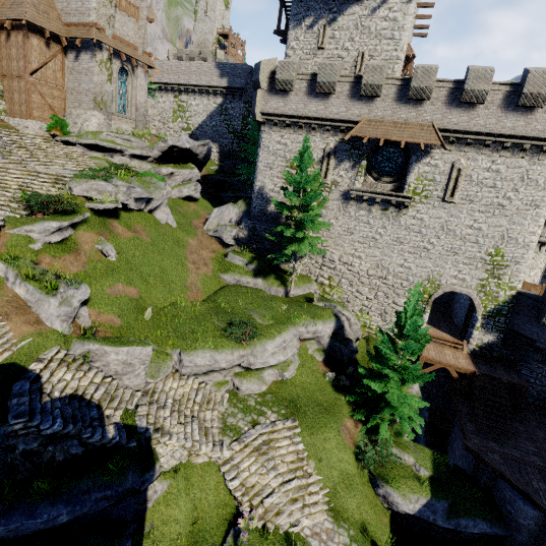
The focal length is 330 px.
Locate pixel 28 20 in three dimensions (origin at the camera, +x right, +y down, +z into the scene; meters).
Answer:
(-16.91, -17.47, 21.43)

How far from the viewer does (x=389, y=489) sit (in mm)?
15421

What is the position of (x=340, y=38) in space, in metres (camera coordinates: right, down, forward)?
(5.50, -19.32, 25.80)

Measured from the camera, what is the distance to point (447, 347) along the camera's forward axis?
23296mm

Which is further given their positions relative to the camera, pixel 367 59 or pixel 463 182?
pixel 367 59

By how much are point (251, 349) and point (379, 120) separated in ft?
55.2

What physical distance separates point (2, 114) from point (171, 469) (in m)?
28.0

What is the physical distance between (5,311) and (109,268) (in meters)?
5.34

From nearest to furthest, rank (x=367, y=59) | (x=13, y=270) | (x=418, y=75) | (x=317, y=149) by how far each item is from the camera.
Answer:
(x=13, y=270)
(x=418, y=75)
(x=317, y=149)
(x=367, y=59)

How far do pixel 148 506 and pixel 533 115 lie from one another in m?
27.1

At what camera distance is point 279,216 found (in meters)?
25.7

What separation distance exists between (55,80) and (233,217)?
17455mm

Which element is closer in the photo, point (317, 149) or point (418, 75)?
point (418, 75)

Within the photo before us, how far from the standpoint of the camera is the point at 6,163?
1879cm

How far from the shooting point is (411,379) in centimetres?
1723

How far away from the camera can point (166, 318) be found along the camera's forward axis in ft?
58.7

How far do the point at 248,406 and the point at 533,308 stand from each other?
61.5 feet

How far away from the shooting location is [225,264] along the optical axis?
2441cm

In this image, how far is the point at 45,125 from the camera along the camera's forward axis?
24.6 meters

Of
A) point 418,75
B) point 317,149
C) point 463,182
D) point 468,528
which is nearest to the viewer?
point 468,528

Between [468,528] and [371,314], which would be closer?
[468,528]

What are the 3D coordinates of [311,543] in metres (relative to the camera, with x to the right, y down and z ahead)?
(1.48, 10.40, 13.15)

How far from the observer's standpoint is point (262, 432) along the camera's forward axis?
1534 centimetres
